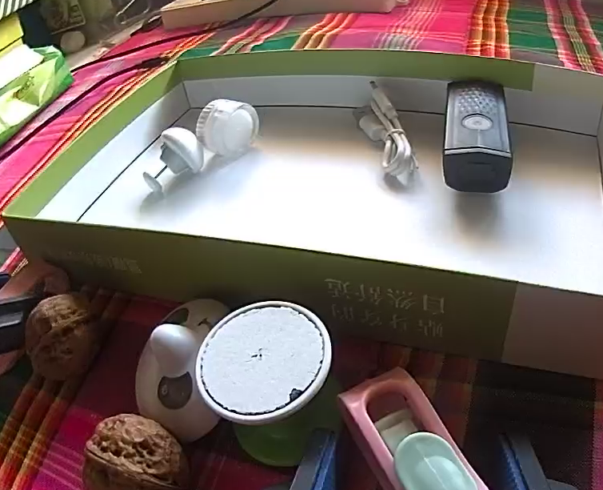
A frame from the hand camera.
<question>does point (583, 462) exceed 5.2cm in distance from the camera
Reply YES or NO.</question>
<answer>YES</answer>
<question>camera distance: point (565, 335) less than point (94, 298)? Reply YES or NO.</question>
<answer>YES</answer>
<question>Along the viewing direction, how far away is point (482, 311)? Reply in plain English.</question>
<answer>The photo places point (482, 311) at a depth of 11.7cm.</answer>
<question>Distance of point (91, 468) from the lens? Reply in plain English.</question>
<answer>Along the camera's viewing axis, point (91, 468) is 11.2cm out.</answer>
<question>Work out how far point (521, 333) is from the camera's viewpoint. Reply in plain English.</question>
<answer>Seen from the camera, point (521, 333) lies at a depth of 11.7cm.</answer>
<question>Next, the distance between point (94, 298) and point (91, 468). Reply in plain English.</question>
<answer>The distance separating point (94, 298) and point (91, 468) is roughly 9.0cm.</answer>
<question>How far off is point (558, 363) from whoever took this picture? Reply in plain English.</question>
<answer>Point (558, 363) appears at a camera distance of 11.8cm.</answer>
